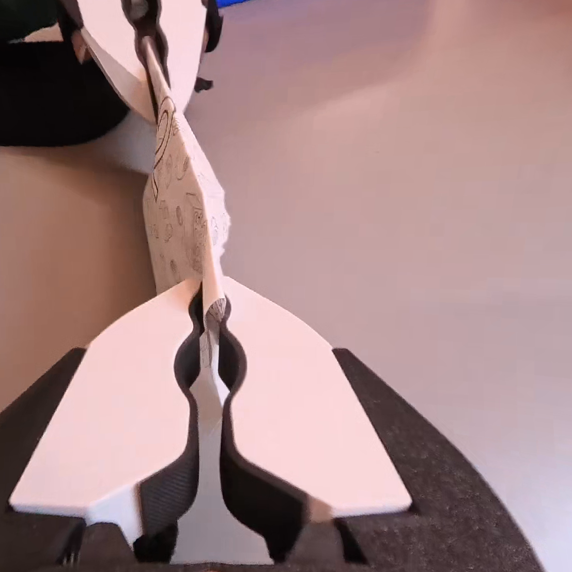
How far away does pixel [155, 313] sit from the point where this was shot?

about 10.3 centimeters

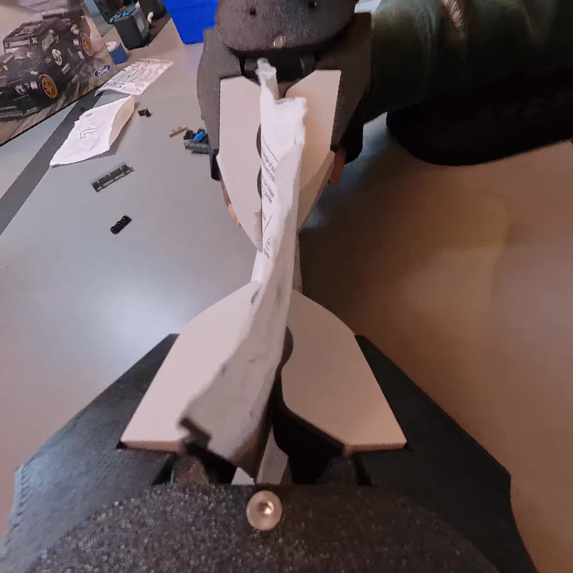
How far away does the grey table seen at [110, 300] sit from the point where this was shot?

about 23.9 centimeters

